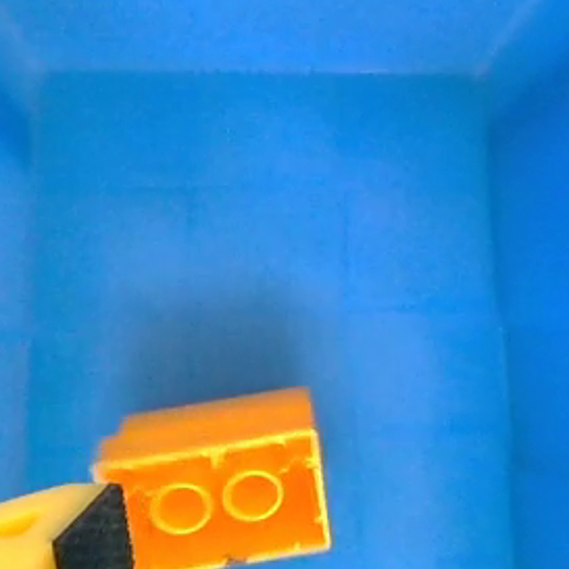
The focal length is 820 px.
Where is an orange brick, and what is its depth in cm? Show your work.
Location: (217, 478)
Edges: (197, 406), (225, 566)
Span in pixels = √((225 − 197)² + (566 − 406)²) = 162 px
Real span ≈ 3.9 cm
Depth = focal length × real span ÷ span in pixels = 820 × 3.9 ÷ 162 = 19.7 cm
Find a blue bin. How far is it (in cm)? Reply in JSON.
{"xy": [565, 115], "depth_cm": 18.5}
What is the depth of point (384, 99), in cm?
23.3
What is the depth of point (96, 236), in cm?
21.6
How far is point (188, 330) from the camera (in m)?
0.215
